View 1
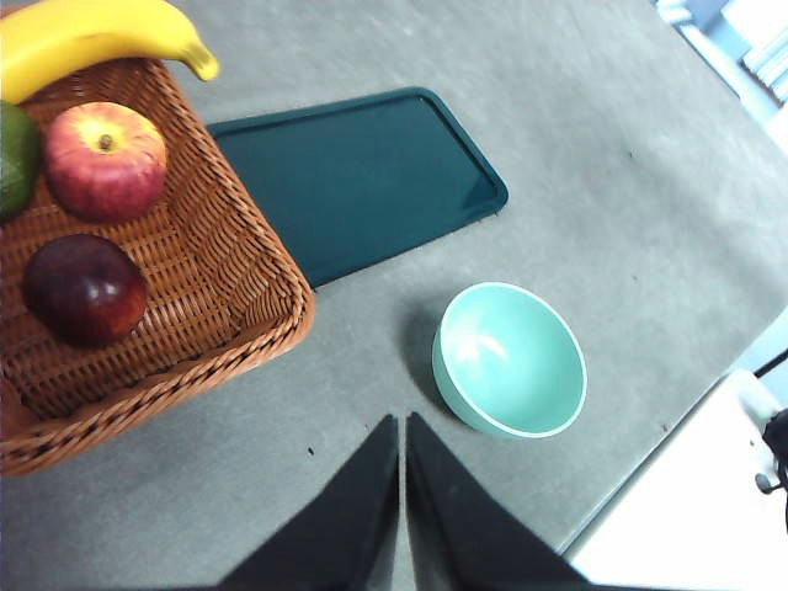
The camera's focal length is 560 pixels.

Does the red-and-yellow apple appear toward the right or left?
left
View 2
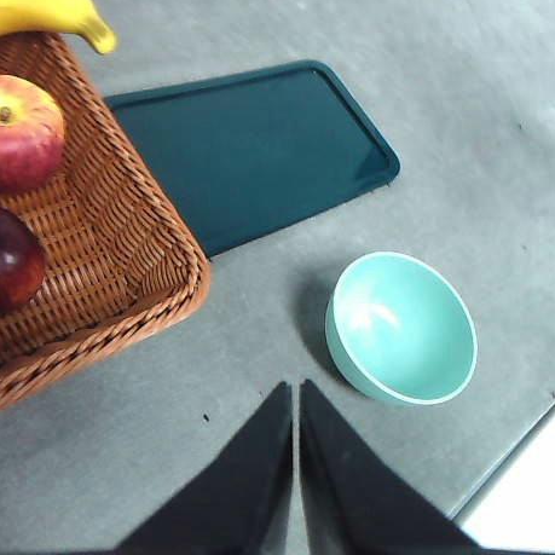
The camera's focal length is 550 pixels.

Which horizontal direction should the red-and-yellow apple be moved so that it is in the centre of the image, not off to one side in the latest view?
right
